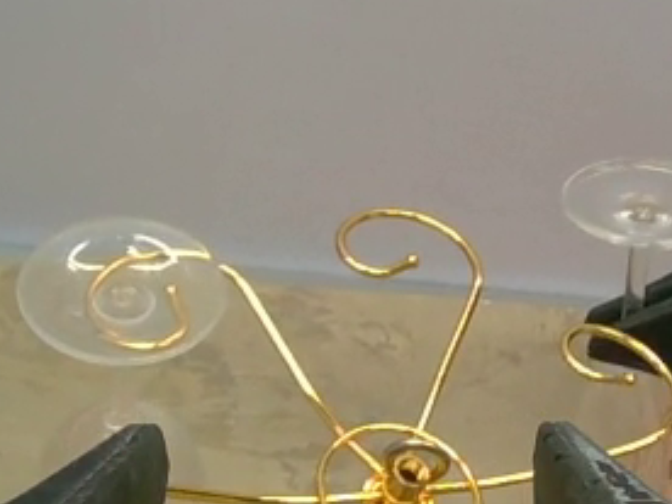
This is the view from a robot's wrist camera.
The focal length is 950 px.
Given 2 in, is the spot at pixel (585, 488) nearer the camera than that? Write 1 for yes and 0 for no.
0
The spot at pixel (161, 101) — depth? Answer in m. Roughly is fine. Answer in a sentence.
Looking through the camera, the spot at pixel (161, 101) is about 0.74 m away.
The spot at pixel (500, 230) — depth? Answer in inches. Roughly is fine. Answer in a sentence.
The camera is separated from the spot at pixel (500, 230) by 35 in.
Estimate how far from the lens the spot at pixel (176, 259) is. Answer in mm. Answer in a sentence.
The spot at pixel (176, 259) lies at roughly 342 mm from the camera.
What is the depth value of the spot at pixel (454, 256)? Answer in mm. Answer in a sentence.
The spot at pixel (454, 256) appears at a camera distance of 894 mm.
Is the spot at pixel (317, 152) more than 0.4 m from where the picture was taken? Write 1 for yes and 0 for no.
1
